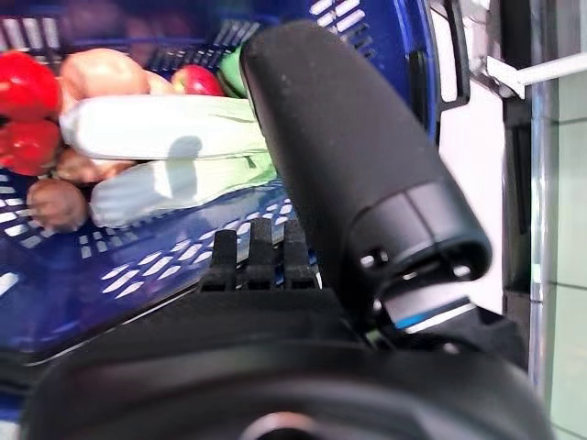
Tell me how far into the scene pixel <58, 137> sits, measured from the camera. Measure in meters. Round it.
=> 0.28
Is pixel <330, 408> farther from the camera than pixel <80, 55>, or is it the other way around?
=> pixel <80, 55>
How far from the camera would you say pixel <66, 194> is in meters? Round it.
=> 0.28
